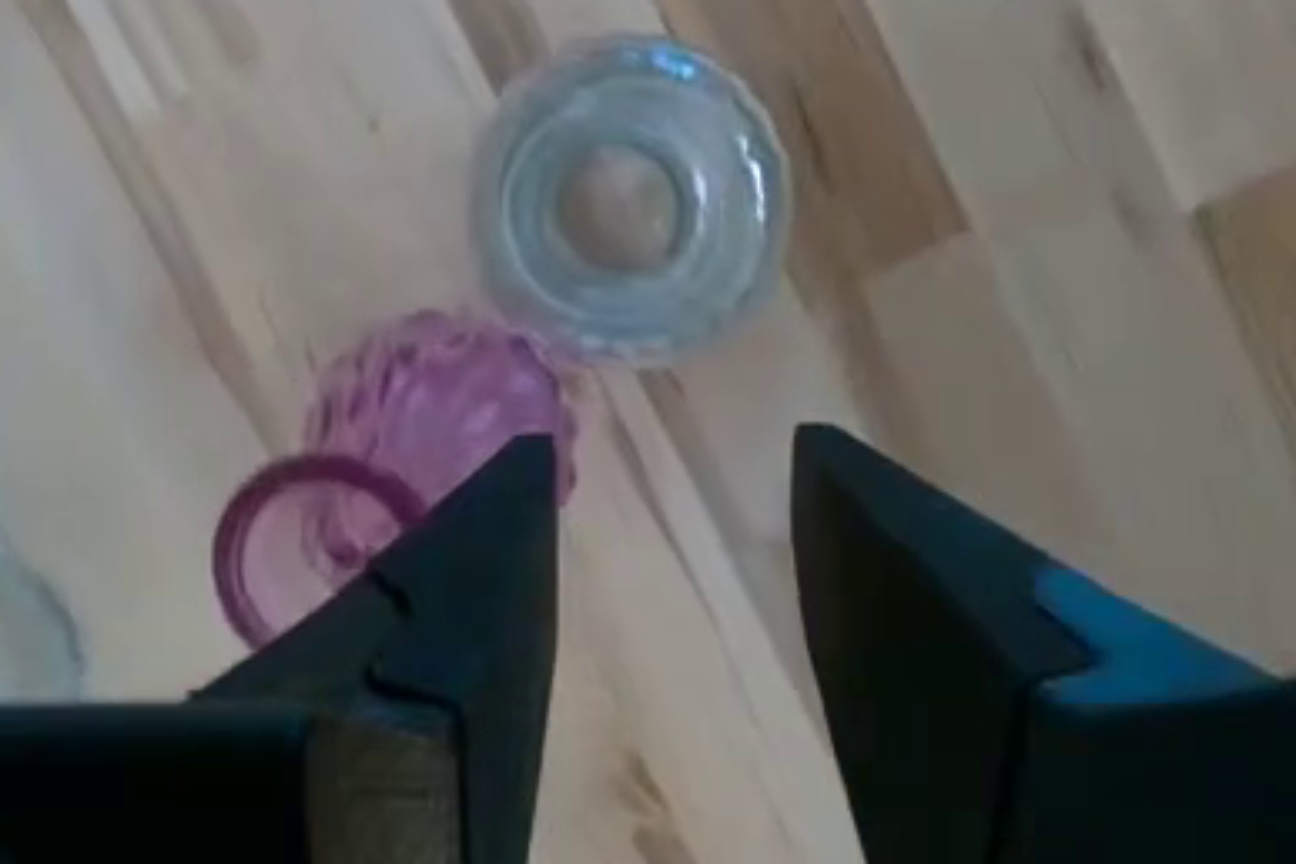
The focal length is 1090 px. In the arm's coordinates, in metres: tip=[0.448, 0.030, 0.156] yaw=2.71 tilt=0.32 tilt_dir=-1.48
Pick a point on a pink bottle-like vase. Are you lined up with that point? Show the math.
Pink bottle-like vase: at (443, 386)
Where the gripper would land: (721, 309)
Gap right in the image ≈ -0.054 m
Gap up in the image ≈ -0.011 m
Image right, in the arm's axes = (cos(yaw), sin(yaw)) = (cos(2.71), sin(2.71)) = (-0.908, 0.418)
Image up, in the arm's axes = (-sin(yaw), cos(yaw)) = (-0.418, -0.908)
Move = gap right × image right + gap up × image up = -0.054 × (-0.908, 0.418) + (-0.011) × (-0.418, -0.908) = (0.054, -0.013) m
Goal = tip + move = (0.448, 0.030) + (0.054, -0.013) = (0.502, 0.017) m
Length of the move = √(0.054² + (-0.013)²) = 0.056 m
Lined up (within 0.02 m)? 0.056 ≥ 0.02, so no
